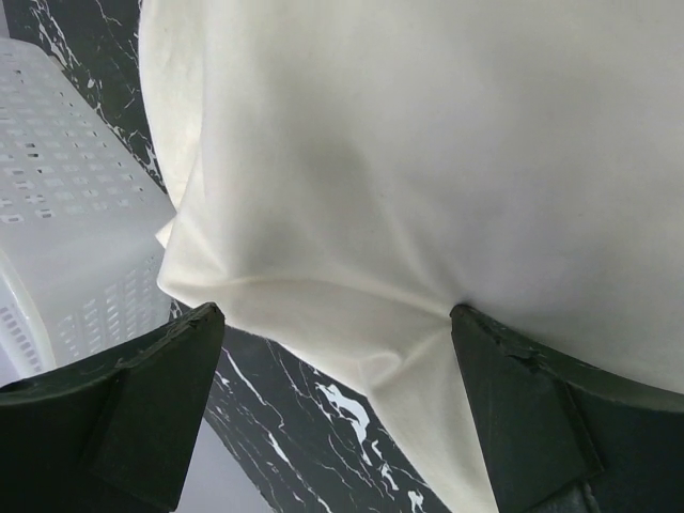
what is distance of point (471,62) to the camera 10.0cm
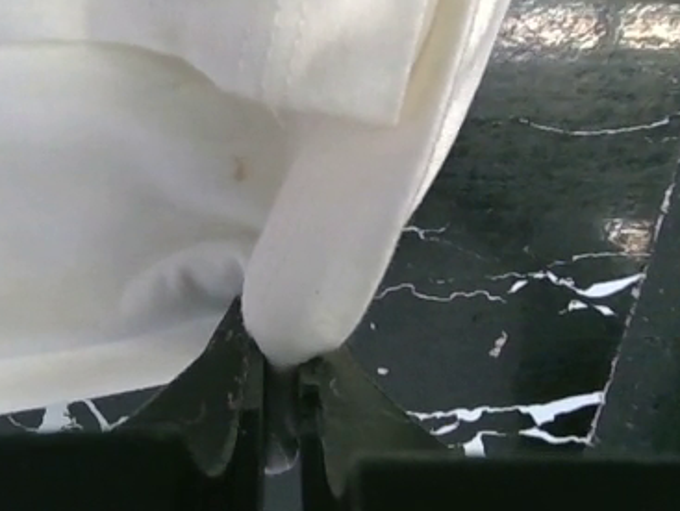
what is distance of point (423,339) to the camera 16.1cm
